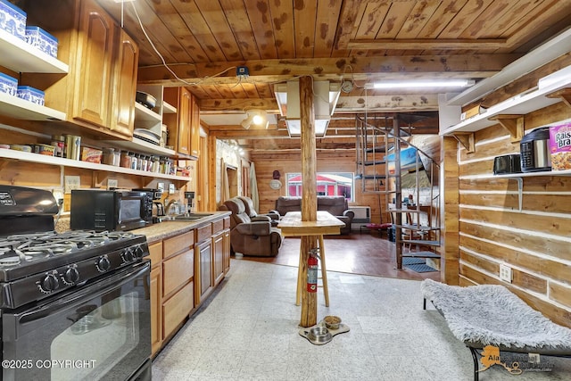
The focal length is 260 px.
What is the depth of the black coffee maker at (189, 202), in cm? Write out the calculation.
Endpoints: (189, 191), (188, 213)
True span ≈ 26.5 cm
Apparent span = √((189 − 188)² + (213 − 191)²) = 22 px
Distance = focal length × true span ÷ apparent span = 260 × 26.5 ÷ 22 = 313.2 cm
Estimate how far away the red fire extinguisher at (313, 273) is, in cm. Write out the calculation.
Endpoints: (312, 253), (311, 293)
True span ≈ 33.1 cm
Apparent span = √((312 − 311)² + (293 − 253)²) = 40 px
Distance = focal length × true span ÷ apparent span = 260 × 33.1 ÷ 40 = 215.2 cm
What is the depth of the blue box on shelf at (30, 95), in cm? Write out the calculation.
Endpoints: (17, 89), (44, 99)
True span ≈ 15.2 cm
Apparent span = √((44 − 17)² + (99 − 89)²) = 29 px
Distance = focal length × true span ÷ apparent span = 260 × 15.2 ÷ 29 = 136.3 cm
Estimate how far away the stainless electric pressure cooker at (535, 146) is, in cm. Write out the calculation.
Endpoints: (535, 128), (535, 172)
True span ≈ 28.6 cm
Apparent span = 172 − 128 = 44 px
Distance = focal length × true span ÷ apparent span = 260 × 28.6 ÷ 44 = 169.0 cm
